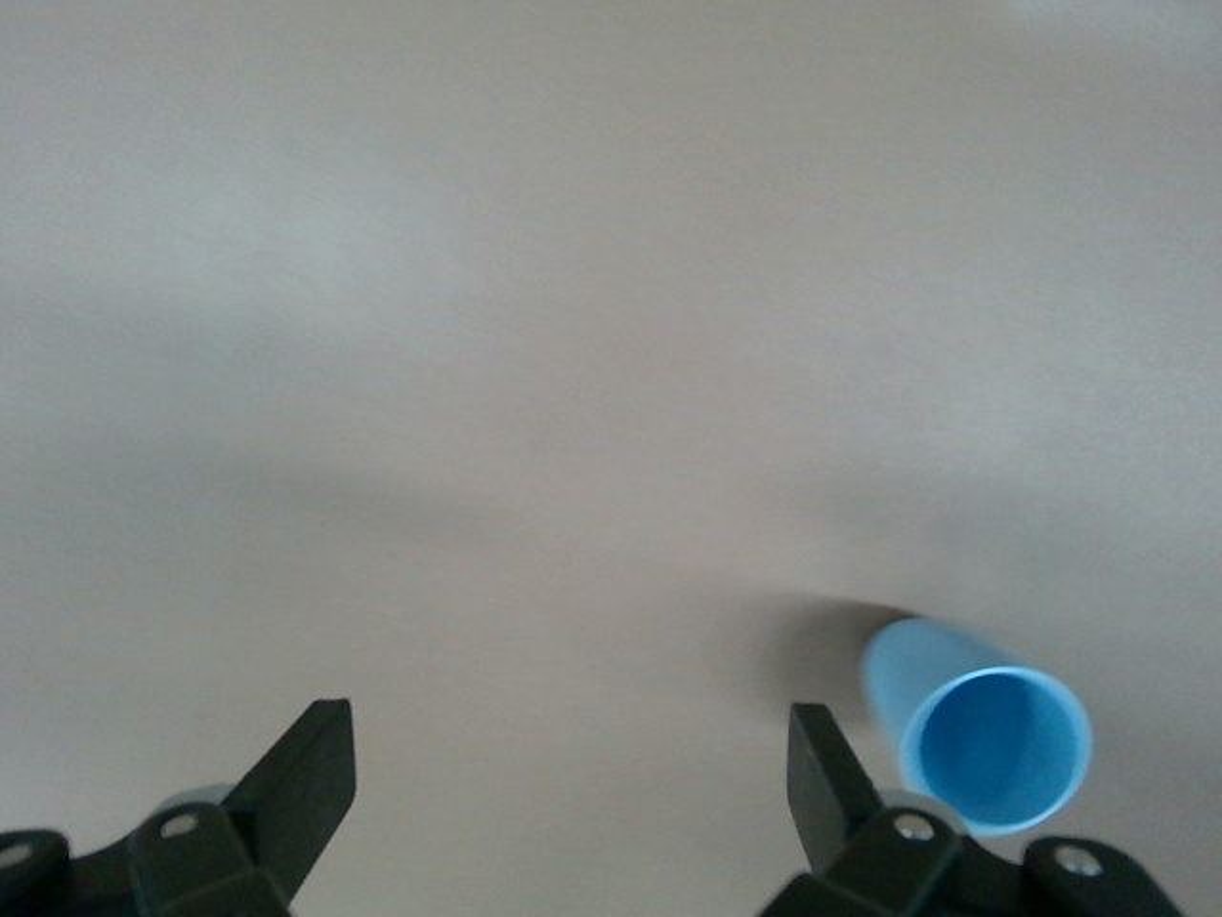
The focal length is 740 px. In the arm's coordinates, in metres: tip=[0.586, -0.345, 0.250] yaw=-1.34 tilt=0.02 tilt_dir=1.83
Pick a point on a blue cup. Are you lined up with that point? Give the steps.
Blue cup: pixel (990, 736)
Going straight down, the gripper lands at: (609, 541)
Offset right in the picture ≈ 0.185 m
Offset up in the picture ≈ -0.089 m
Picture right, in the arm's axes = (cos(yaw), sin(yaw)) = (cos(-1.34), sin(-1.34)) = (0.229, -0.973)
Picture up, in the arm's axes = (-sin(yaw), cos(yaw)) = (0.973, 0.229)
Move = offset right × picture right + offset up × picture up = 0.185 × (0.229, -0.973) + (-0.089) × (0.973, 0.229) = (-0.044, -0.200) m
New position = tip + move = (0.586, -0.345) + (-0.044, -0.200) = (0.542, -0.545) m
Distance to move = √((-0.044)² + (-0.200)²) = 0.205 m
Lined up (within 0.02 m)? 0.205 ≥ 0.02, so no
